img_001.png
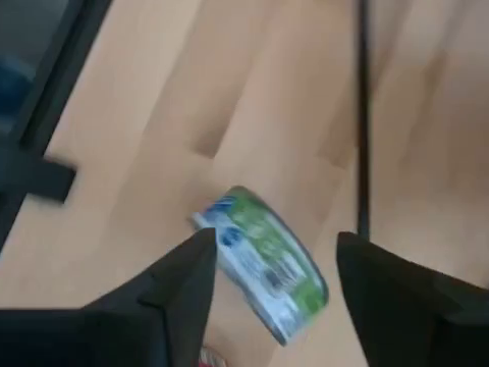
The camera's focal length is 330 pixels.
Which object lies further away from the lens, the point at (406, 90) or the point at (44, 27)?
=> point at (406, 90)
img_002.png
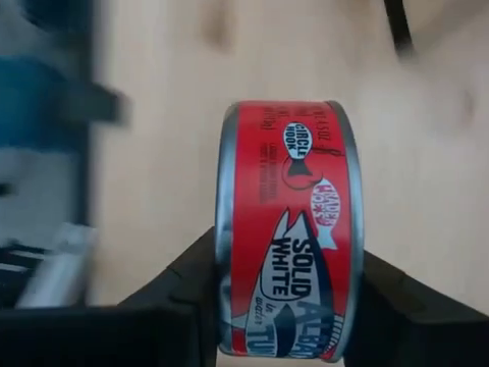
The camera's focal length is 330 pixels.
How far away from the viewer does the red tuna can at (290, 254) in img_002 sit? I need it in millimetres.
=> 73
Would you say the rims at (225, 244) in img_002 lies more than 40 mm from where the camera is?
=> Yes
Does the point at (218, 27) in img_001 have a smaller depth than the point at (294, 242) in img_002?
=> No
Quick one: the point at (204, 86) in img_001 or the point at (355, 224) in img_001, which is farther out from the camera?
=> point at (355, 224) in img_001
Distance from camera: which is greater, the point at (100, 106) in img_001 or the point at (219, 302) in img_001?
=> point at (219, 302) in img_001
